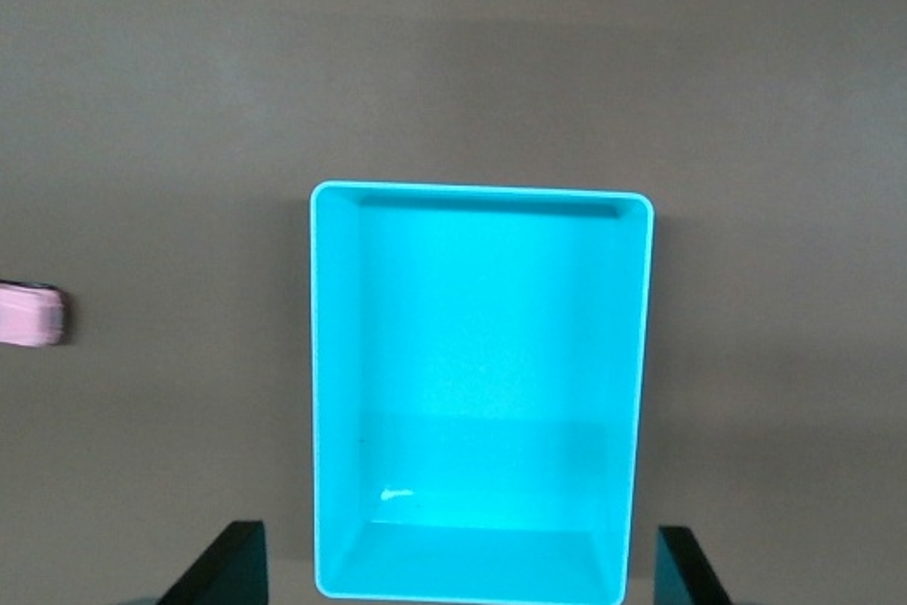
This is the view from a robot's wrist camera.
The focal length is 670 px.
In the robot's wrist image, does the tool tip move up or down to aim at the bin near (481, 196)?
up
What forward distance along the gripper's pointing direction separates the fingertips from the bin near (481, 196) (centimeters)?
35.6
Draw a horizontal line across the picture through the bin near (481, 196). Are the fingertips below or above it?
below
